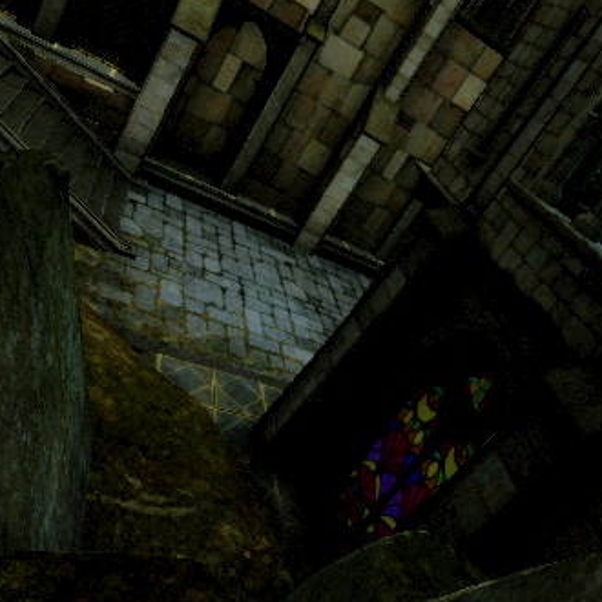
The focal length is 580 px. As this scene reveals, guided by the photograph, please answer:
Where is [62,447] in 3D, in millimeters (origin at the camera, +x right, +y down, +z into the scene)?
(-1876, 1151, 4986)

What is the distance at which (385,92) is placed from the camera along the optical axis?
1709 cm

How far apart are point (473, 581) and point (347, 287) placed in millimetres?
15315

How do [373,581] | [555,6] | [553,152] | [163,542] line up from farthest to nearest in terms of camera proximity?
[555,6], [163,542], [553,152], [373,581]

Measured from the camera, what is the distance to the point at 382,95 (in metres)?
17.1

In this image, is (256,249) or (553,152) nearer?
(553,152)

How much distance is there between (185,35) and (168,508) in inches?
466

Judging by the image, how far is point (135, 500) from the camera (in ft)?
25.9

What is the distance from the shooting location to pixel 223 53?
641 inches

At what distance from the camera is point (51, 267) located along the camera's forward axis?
456 cm

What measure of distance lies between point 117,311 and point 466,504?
8.24m

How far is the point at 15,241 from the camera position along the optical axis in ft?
12.5

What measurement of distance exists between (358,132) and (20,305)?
15.0 metres

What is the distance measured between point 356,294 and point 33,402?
15.2 meters

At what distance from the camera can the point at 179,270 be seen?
1439cm

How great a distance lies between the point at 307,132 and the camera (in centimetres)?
1799

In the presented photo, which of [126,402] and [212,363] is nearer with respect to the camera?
[126,402]

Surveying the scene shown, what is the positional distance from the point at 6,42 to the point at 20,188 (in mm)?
12556

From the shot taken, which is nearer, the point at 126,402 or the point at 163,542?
the point at 163,542

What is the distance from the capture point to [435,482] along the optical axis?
1242cm

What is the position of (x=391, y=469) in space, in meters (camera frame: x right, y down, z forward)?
(1.89, 3.37, 12.01)

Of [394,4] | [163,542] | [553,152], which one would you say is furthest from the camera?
[394,4]

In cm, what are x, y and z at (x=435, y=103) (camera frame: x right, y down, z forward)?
(437, -641, 1804)
